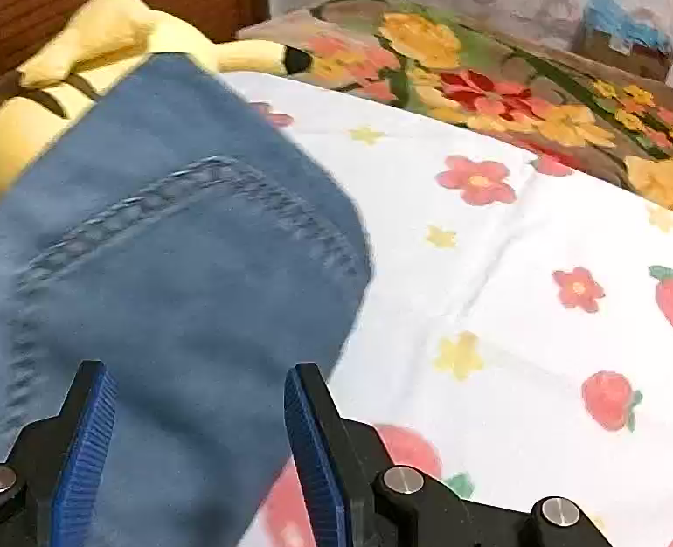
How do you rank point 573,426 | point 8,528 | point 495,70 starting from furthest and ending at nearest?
1. point 495,70
2. point 573,426
3. point 8,528

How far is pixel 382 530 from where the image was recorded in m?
0.081

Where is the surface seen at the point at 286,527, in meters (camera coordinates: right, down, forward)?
(-0.021, 0.140, 0.280)

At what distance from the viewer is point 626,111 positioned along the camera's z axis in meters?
0.889

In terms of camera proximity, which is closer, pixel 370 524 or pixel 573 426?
pixel 370 524

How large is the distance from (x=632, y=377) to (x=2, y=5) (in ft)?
3.007

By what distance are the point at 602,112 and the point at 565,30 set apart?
2.768 feet

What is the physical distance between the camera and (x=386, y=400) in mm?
363

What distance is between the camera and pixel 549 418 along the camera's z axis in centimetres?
35.8

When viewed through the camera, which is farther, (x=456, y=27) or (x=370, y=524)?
(x=456, y=27)

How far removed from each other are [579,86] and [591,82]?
0.043 meters

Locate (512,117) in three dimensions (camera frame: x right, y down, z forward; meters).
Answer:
(0.292, -0.239, 0.822)

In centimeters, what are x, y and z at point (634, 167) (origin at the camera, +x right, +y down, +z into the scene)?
(47.9, -15.3, 75.8)

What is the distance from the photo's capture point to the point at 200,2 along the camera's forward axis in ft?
3.541

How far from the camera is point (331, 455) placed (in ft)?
0.309

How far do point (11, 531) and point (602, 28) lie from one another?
1.749m

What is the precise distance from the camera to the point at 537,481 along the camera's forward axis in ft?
1.064

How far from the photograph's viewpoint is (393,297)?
16.73 inches

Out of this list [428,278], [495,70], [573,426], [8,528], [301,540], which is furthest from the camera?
[495,70]

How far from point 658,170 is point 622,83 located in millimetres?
328

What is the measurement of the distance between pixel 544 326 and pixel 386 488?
0.365m

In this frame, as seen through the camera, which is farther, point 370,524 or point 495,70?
point 495,70

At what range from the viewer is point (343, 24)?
1.025m
